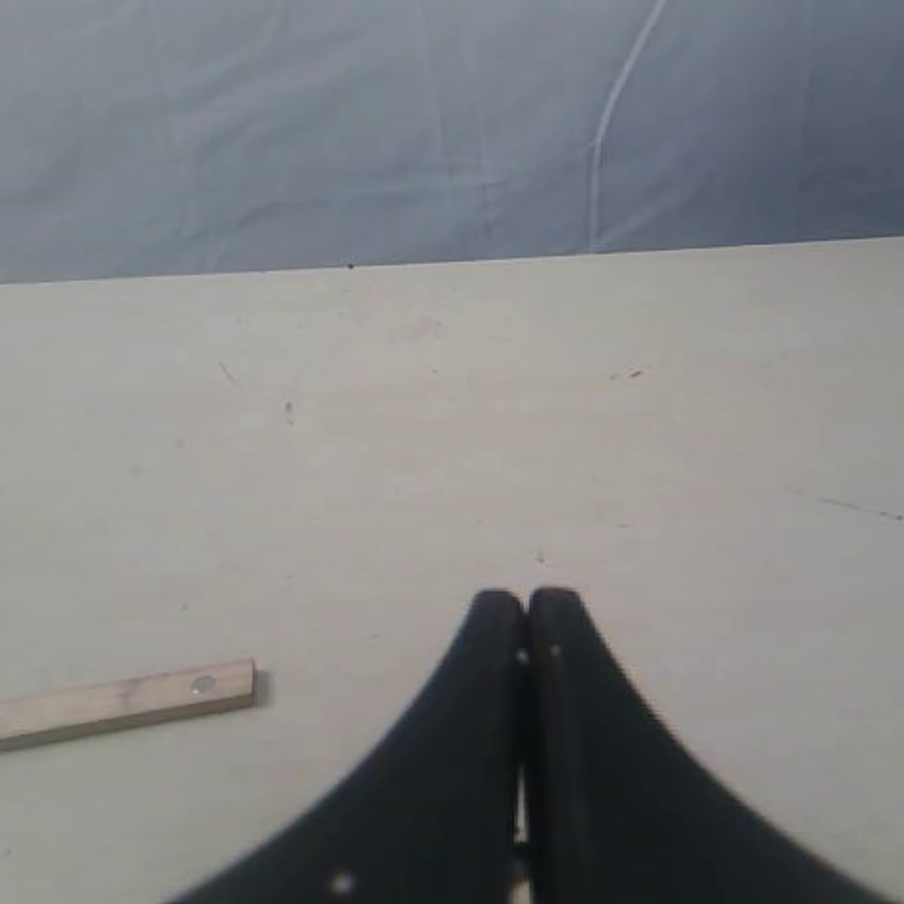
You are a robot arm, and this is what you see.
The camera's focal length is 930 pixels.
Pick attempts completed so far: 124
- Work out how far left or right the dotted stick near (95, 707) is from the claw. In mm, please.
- 155 millimeters left
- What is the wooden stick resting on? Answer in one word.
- Table
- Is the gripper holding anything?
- No, the gripper's jaws are closed with nothing between them.
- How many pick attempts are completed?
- So far, 124 pick attempts have been completed.
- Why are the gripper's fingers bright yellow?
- The gripper's fingers are actually black, not bright yellow.
